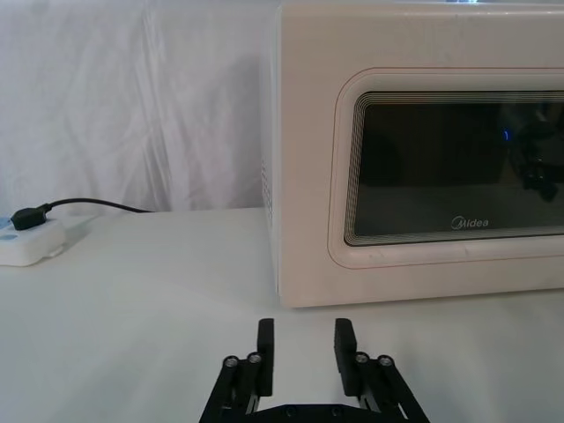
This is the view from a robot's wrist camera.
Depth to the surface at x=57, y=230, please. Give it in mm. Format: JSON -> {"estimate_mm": 432}
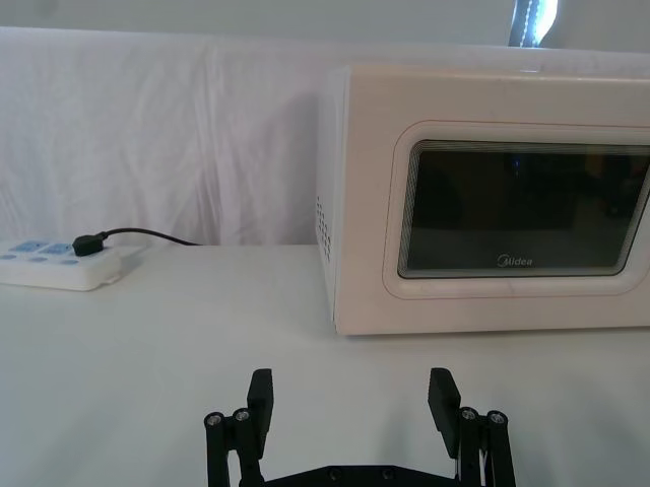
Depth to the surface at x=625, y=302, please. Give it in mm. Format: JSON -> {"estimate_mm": 393}
